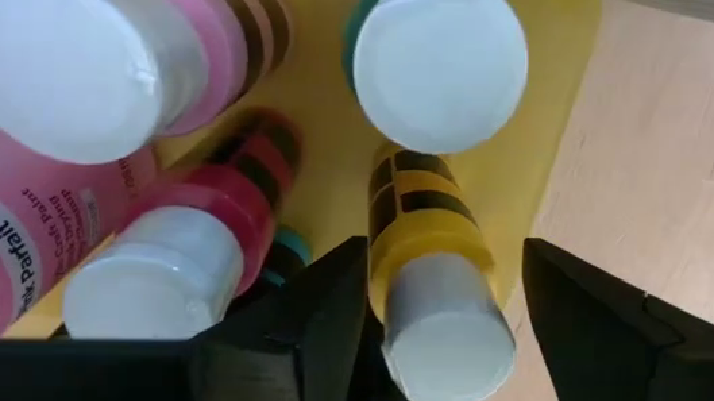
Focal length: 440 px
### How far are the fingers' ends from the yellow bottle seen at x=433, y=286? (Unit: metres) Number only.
0.021

